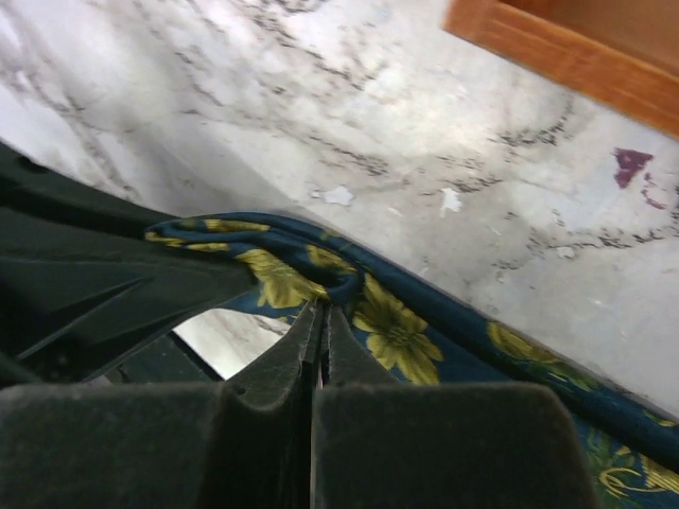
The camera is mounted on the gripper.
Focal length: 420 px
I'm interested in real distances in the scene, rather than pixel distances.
Euclidean distance the spot at pixel (644, 218) to the spot at pixel (379, 211): 2.9 inches
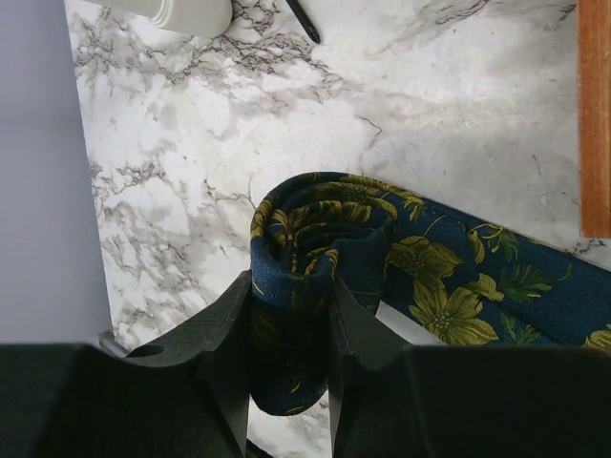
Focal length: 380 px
Euclidean distance the spot at pixel (435, 300) to the spot at pixel (372, 169): 2.8 inches
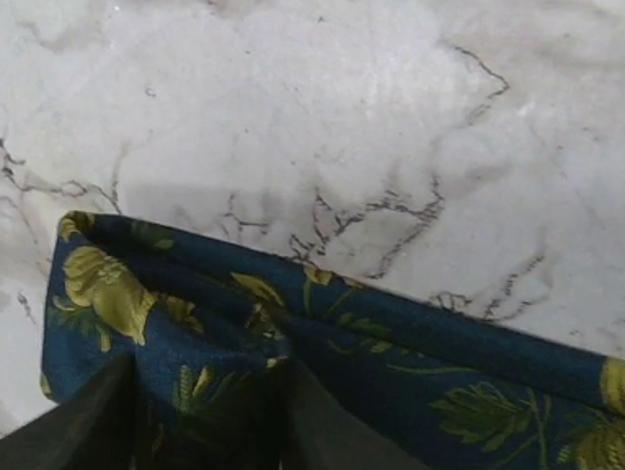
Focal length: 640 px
Euclidean distance the spot at pixel (348, 465) to the spot at pixel (335, 408): 1.0 inches
